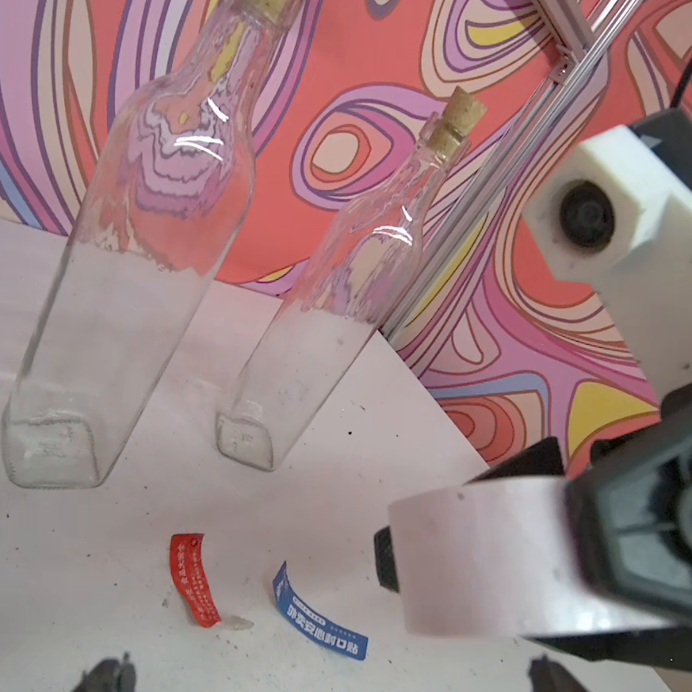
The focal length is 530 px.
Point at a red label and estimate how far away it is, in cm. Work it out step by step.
Pixel: (189, 579)
Endpoints: (182, 534), (202, 627)
Span in the image = √((202 - 182)² + (627 - 534)²) = 95 px
Actual span ≈ 5.1 cm
Distance from the camera = focal length × actual span / span in the image = 530 × 5.1 / 95 = 28.5 cm
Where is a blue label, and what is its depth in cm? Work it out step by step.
Pixel: (306, 619)
Endpoints: (274, 580), (359, 660)
Span in the image = √((359 - 274)² + (660 - 580)²) = 117 px
Actual span ≈ 6.9 cm
Distance from the camera = focal length × actual span / span in the image = 530 × 6.9 / 117 = 31.3 cm
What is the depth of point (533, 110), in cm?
76.0
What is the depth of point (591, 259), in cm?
16.4
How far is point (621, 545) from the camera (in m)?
0.077
